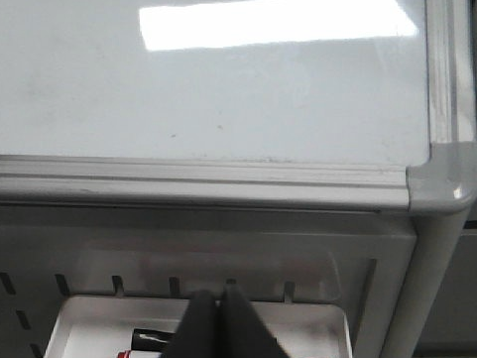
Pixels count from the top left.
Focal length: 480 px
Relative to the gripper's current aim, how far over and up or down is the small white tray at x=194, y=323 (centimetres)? left by 0.6 cm and up by 1.4 cm
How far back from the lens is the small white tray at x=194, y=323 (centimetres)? 9.5 cm
